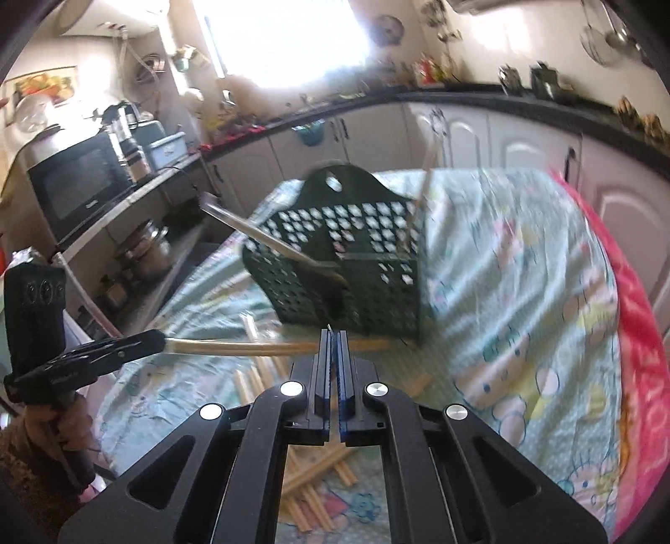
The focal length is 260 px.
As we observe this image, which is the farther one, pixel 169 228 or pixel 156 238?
pixel 169 228

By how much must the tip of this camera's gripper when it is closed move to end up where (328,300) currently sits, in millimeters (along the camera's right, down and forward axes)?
(-6, -11, 128)

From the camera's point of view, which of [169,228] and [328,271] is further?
[169,228]

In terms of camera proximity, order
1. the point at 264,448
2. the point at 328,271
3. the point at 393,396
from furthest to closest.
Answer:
the point at 328,271 > the point at 393,396 > the point at 264,448

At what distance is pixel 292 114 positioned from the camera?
5.032 ft

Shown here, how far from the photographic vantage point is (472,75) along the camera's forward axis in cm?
109.4

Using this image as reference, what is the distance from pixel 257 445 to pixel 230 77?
220.9 cm

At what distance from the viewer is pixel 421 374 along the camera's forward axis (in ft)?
0.703

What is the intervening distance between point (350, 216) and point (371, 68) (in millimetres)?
1915

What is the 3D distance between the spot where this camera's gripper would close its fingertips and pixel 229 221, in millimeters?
114

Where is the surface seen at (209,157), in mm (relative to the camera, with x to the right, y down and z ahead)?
(-765, -724, 1341)

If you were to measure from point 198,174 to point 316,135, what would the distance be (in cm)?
76.8

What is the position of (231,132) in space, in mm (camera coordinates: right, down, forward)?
(-746, -1052, 1583)

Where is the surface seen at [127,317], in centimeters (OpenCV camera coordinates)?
(-77.1, 15.9, 72.6)

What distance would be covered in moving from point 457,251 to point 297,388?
0.315 meters

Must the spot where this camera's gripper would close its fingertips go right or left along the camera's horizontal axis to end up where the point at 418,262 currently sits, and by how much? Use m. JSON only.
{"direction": "right", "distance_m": 0.061}

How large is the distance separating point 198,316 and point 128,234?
1156mm

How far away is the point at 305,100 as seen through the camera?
1.632 m

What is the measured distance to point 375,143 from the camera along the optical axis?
141.0cm

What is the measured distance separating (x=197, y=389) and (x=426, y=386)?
26.1 cm

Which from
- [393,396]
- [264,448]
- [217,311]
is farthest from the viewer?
[217,311]

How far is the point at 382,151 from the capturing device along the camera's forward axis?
1.445 metres

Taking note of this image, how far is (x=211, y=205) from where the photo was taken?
16.1 centimetres

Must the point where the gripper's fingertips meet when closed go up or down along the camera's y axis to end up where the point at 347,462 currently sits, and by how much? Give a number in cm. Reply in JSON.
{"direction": "down", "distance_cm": 11.7}

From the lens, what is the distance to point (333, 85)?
1.571 metres

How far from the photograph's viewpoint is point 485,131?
67.4 cm

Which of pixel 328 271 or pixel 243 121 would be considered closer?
pixel 328 271
